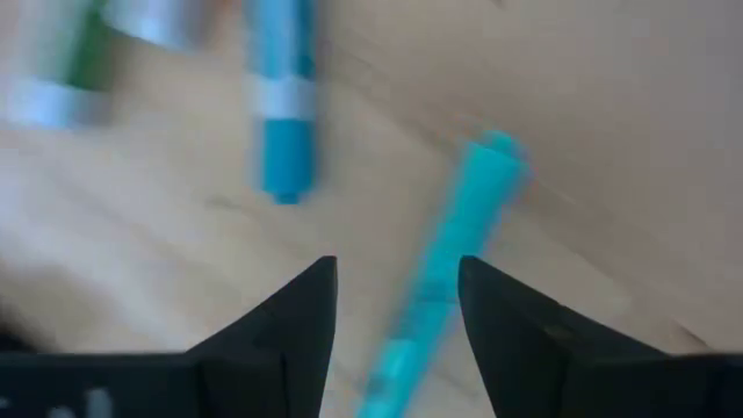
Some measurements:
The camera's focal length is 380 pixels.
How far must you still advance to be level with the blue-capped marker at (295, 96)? 0.029 meters
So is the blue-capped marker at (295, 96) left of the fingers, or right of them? left
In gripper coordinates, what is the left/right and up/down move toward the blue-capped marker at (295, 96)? left 0.035 meters and up 0.047 meters
